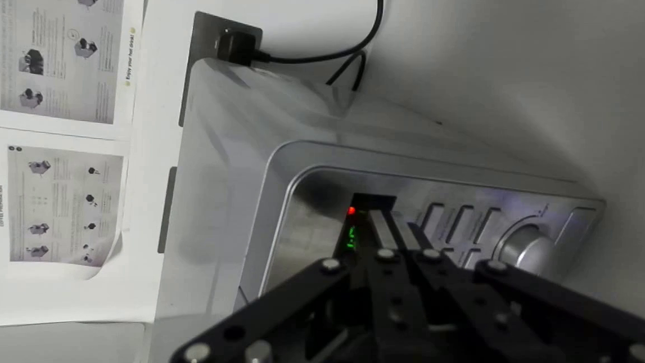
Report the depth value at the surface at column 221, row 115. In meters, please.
The surface at column 221, row 115 sits about 0.268 m away.
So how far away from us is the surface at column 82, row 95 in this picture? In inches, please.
It's 18.0 in away.
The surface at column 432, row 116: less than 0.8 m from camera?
Yes.
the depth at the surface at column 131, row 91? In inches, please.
Estimated at 18.8 in.
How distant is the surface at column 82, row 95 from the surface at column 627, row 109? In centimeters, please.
Roughly 50.3 cm.
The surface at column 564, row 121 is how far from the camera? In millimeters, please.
Estimated at 315 mm.
